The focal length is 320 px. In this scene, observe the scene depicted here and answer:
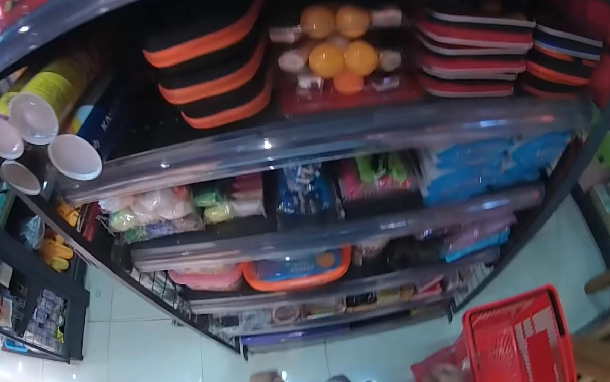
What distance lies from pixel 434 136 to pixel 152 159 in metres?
0.403

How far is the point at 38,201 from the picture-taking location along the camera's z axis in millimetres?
366

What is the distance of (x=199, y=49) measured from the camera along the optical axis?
275mm

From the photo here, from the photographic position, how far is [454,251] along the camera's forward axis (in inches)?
29.63

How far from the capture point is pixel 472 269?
97.9 cm

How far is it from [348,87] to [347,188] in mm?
240

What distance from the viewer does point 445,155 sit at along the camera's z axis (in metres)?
0.476

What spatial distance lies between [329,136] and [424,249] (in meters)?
0.473

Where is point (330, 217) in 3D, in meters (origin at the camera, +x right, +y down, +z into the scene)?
(0.047, 0.049, 0.580)

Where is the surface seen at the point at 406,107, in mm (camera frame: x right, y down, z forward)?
(137, -111, 402)

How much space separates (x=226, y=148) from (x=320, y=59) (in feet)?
0.523

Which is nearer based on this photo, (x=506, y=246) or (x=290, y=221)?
(x=290, y=221)

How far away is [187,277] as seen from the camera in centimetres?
72.0

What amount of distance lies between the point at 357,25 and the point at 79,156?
33.9cm

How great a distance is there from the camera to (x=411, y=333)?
1.415 metres

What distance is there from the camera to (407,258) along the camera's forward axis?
0.755 m

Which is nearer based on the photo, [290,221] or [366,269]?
[290,221]

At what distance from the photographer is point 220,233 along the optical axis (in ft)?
1.943

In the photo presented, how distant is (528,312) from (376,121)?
836 millimetres

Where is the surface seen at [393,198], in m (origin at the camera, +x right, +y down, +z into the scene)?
(0.161, 0.014, 0.562)
